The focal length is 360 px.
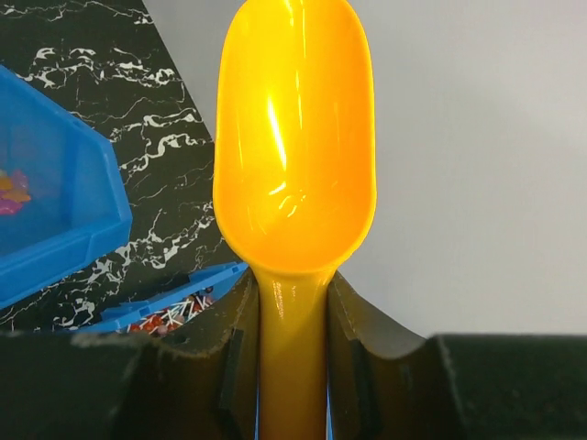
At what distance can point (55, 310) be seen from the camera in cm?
42.1

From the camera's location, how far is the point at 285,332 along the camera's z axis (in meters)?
0.117

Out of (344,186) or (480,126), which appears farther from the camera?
(480,126)

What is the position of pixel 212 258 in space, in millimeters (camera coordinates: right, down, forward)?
(-141, 58, 596)

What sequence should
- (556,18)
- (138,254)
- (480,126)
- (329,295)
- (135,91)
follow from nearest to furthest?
(329,295) < (556,18) < (480,126) < (138,254) < (135,91)

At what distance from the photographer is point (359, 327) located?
83 millimetres

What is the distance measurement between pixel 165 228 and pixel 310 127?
1.540ft

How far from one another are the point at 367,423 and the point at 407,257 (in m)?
0.497

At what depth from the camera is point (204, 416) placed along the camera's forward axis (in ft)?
0.201

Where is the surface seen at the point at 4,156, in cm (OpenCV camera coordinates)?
(-29.6, -6.8, 35.8)

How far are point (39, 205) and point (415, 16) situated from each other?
442 millimetres

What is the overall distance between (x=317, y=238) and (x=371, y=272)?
0.491 meters

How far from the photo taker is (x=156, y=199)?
0.543m

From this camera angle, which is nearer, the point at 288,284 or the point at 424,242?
the point at 288,284

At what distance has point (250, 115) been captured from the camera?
0.408 ft

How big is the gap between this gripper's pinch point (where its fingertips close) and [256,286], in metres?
0.034

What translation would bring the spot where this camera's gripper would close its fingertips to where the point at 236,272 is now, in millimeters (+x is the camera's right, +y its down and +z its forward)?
(-81, 47, 340)

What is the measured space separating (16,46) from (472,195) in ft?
1.952

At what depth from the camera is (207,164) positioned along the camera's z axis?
2.050 feet

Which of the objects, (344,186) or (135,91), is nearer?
(344,186)

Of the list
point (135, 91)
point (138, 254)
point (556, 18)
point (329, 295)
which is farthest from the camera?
point (135, 91)

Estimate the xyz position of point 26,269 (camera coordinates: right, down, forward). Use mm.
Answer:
(-190, 32, 249)

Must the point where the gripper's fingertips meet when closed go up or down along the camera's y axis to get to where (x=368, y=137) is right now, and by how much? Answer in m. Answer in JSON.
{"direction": "up", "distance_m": 0.049}

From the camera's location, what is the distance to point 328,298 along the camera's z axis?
0.365ft

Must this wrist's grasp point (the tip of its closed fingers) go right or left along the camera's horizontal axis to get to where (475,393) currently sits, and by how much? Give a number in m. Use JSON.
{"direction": "right", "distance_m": 0.017}

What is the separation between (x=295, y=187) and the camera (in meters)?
0.124

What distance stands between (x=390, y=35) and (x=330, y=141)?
0.357 meters
